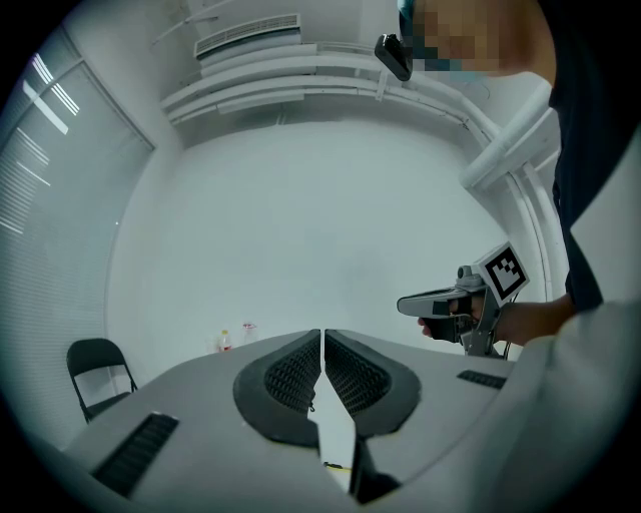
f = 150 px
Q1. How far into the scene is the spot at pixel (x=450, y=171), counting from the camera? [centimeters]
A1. 101.8

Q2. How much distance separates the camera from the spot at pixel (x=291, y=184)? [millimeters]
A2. 950

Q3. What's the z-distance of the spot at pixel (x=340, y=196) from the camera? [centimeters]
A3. 91.9

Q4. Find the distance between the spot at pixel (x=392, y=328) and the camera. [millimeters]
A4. 713

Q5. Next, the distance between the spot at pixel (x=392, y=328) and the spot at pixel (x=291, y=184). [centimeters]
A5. 105.9

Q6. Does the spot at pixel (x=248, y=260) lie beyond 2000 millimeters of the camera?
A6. no

